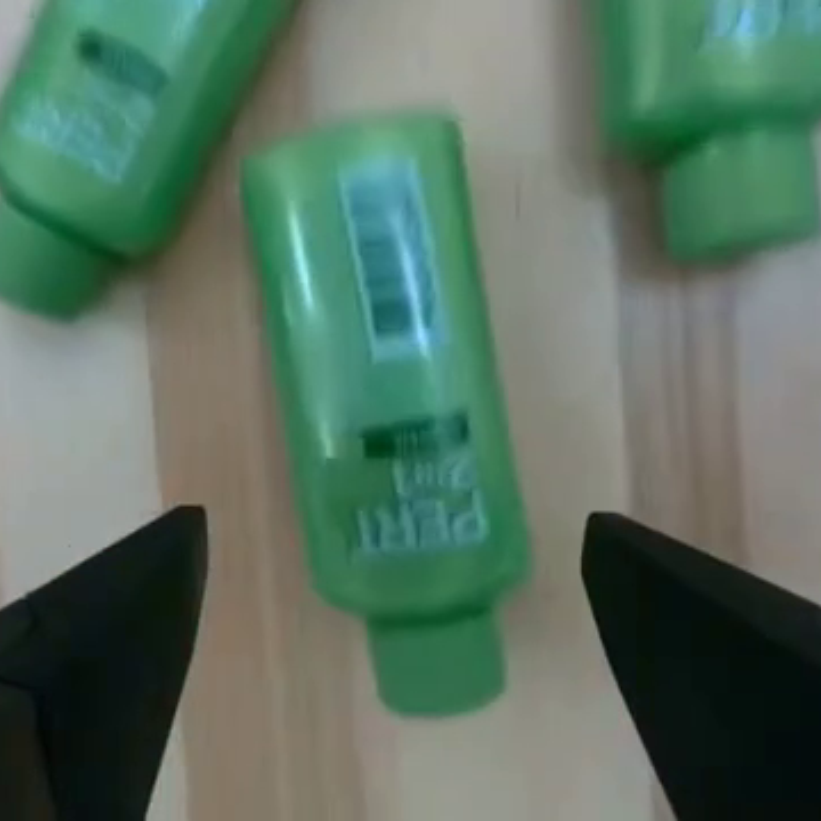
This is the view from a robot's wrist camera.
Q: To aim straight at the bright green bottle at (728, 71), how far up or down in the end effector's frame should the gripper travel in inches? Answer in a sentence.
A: The gripper-frame vertical offset from the gripper line to the bright green bottle at (728, 71) comes out to 2.5 inches up.
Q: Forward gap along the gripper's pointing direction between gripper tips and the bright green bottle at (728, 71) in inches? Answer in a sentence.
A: The axial distance from the jaws to the bright green bottle at (728, 71) is 0.8 inches.
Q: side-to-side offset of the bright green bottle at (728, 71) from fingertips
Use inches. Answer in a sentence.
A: Centering the tool tip on the bright green bottle at (728, 71) calls for a sideways translation of 1.9 inches right.
